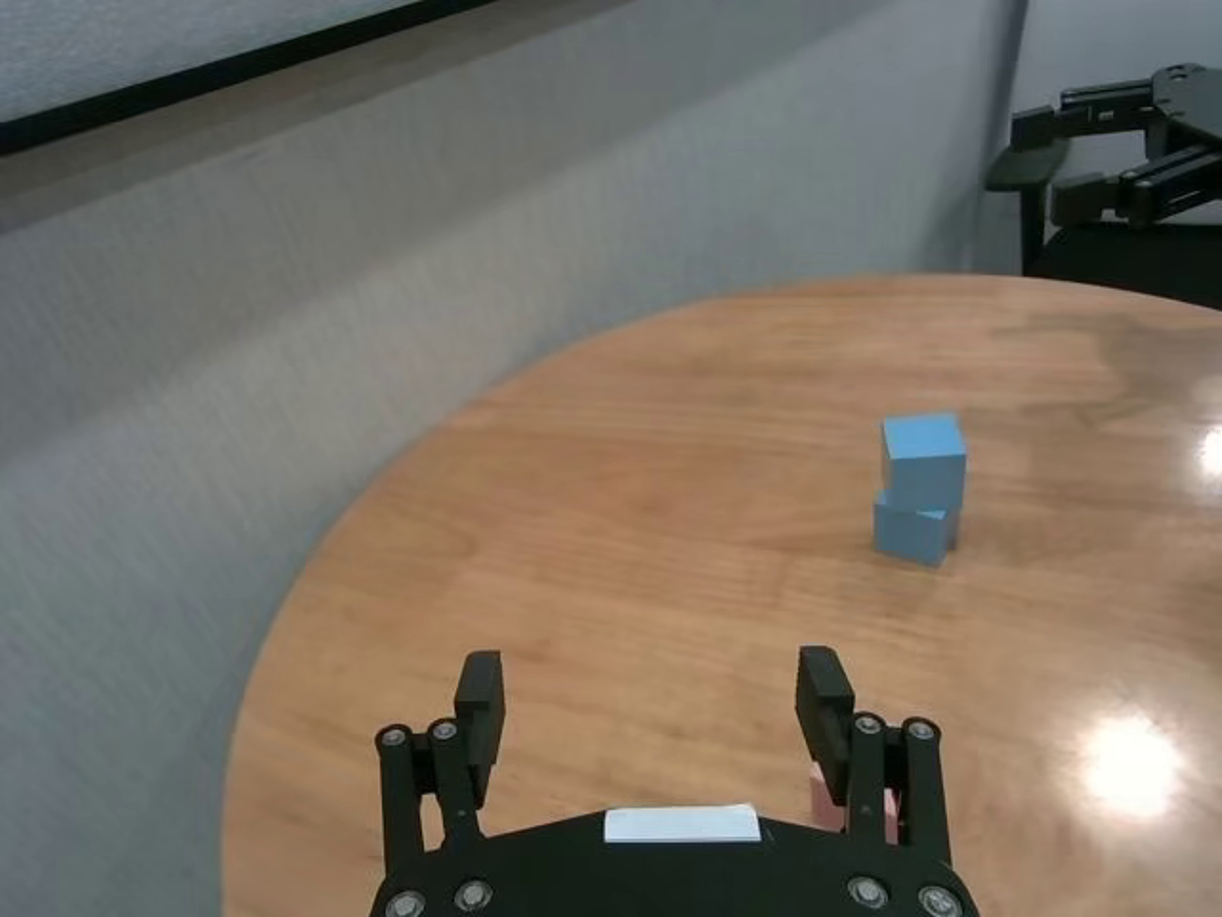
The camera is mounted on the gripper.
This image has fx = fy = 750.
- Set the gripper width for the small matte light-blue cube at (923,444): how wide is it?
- Looks like 1.2 inches.
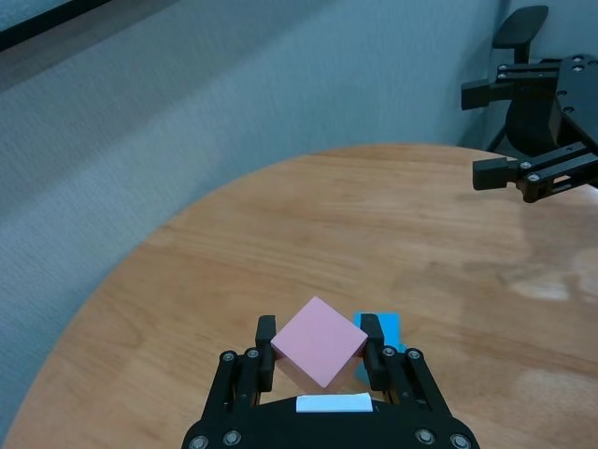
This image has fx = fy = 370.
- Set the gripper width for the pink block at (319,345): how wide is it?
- Looks like 1.3 inches.
